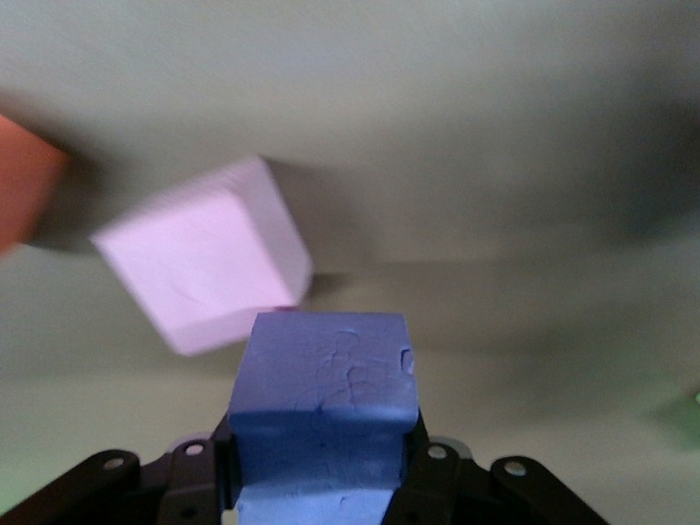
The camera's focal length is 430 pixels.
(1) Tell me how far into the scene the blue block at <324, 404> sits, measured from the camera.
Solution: Approximately 13.0 cm
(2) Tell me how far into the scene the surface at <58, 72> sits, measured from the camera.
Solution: Approximately 19.1 cm
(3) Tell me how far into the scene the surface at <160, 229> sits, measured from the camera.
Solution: Approximately 16.2 cm
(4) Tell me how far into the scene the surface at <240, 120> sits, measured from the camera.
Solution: Approximately 20.3 cm
